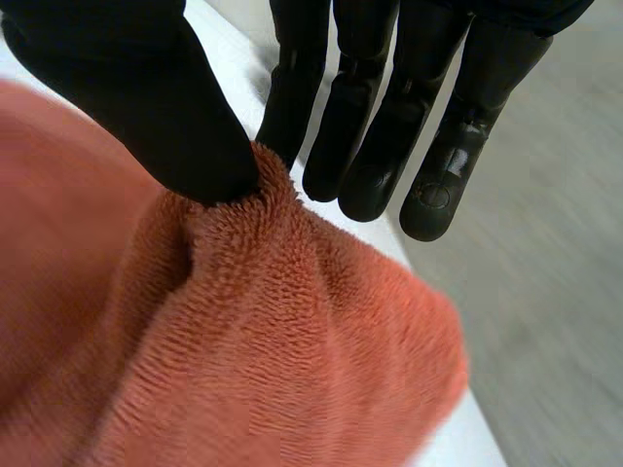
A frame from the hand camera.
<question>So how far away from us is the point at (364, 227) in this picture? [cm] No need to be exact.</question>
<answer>Close to 62 centimeters.</answer>
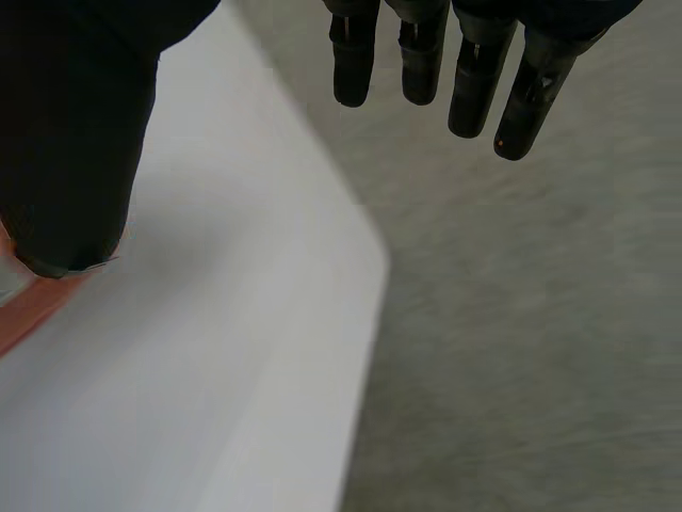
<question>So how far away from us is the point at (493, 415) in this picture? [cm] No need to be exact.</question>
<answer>Close to 82 centimeters.</answer>
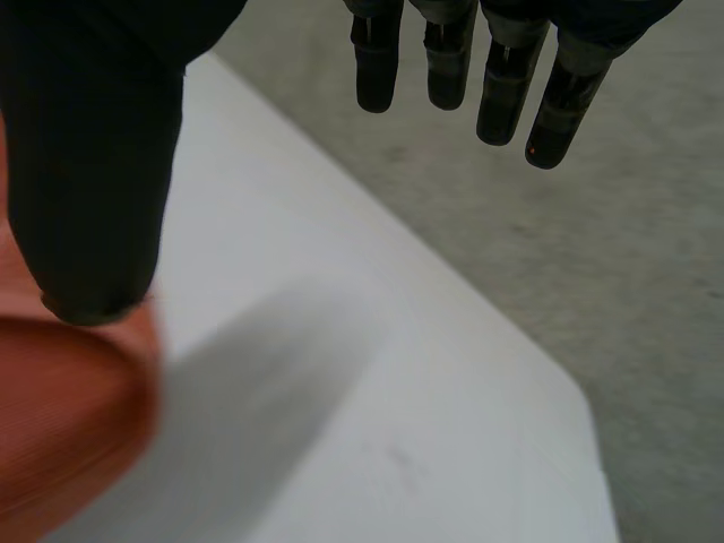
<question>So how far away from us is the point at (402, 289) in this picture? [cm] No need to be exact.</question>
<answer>Close to 51 centimeters.</answer>
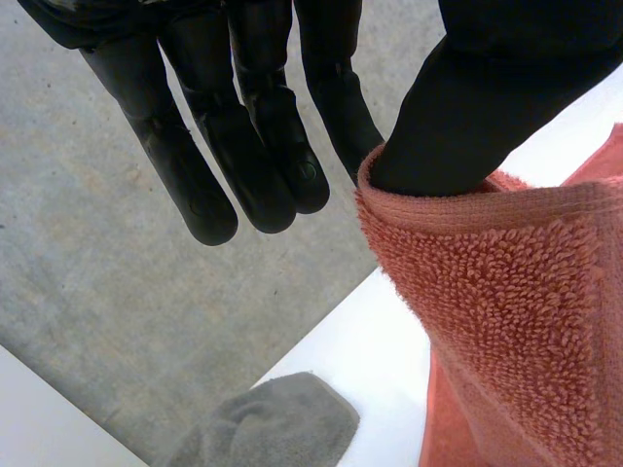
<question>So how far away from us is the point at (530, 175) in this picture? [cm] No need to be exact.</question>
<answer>Close to 62 centimeters.</answer>
